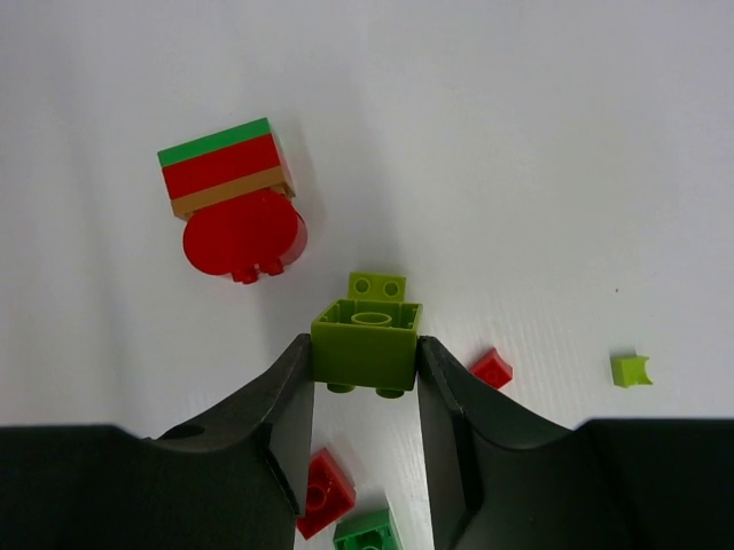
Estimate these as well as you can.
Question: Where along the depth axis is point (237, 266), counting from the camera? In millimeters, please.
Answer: 239 mm

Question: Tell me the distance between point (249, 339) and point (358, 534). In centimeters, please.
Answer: 12.2 cm

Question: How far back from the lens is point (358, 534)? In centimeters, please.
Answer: 23.3 cm

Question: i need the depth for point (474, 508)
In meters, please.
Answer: 0.069 m

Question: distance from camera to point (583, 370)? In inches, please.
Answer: 10.2 in

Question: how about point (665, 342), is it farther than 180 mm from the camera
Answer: yes

